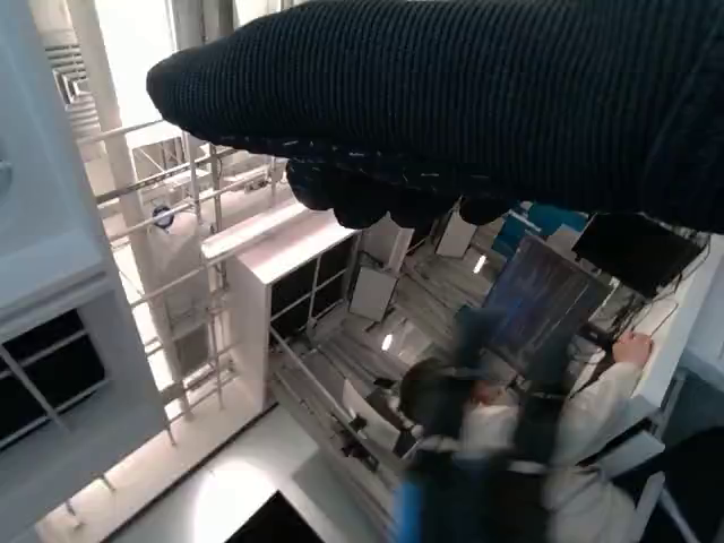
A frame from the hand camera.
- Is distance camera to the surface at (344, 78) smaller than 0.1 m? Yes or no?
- Yes
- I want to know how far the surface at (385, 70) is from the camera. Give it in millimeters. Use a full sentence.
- Along the camera's viewing axis, the surface at (385, 70) is 61 mm out.
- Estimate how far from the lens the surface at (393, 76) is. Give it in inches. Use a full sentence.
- The surface at (393, 76) appears at a camera distance of 2.4 in.
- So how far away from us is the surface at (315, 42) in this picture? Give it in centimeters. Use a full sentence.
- The surface at (315, 42) sits 6.6 cm from the camera.
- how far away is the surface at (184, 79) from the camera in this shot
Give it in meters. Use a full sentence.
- Along the camera's viewing axis, the surface at (184, 79) is 0.078 m out.
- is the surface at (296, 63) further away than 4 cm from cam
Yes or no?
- Yes
